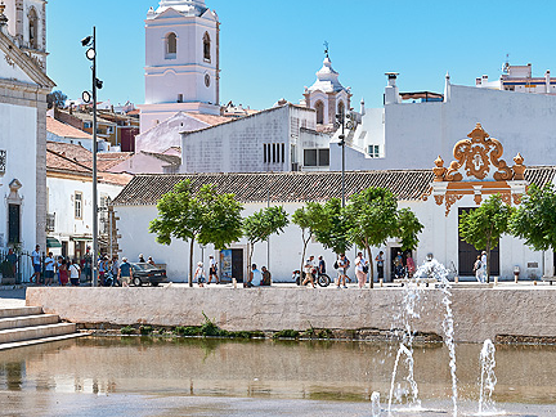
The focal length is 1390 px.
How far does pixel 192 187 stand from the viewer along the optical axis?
177 feet

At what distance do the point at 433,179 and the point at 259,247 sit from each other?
24.7 feet

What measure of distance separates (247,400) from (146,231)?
38.0 m

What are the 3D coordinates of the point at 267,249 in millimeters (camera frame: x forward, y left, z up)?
(52006, 414, -1518)

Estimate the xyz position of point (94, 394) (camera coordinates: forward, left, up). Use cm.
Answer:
(1695, 226, -229)

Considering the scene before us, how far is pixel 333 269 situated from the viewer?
169ft

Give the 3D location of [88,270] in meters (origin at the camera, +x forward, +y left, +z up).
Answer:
(47.56, 6.54, -2.15)

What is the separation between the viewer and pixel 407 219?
46025 mm

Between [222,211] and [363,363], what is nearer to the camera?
[363,363]

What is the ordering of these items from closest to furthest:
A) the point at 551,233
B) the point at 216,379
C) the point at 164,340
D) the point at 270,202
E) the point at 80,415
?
the point at 80,415 → the point at 216,379 → the point at 164,340 → the point at 551,233 → the point at 270,202

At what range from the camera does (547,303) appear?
2820cm

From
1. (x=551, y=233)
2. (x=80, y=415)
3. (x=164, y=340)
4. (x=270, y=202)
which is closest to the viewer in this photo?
(x=80, y=415)

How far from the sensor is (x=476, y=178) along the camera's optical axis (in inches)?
2154

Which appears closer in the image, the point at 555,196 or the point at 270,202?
the point at 555,196

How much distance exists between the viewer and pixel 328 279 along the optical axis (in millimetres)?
45919

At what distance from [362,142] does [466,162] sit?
19.4ft

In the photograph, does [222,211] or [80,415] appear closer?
[80,415]

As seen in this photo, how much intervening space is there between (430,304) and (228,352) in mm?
5306

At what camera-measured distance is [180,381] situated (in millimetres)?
19219

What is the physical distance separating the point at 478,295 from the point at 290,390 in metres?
11.4

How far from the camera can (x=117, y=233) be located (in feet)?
179

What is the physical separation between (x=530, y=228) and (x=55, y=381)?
24031 mm

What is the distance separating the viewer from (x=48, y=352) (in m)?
25.5
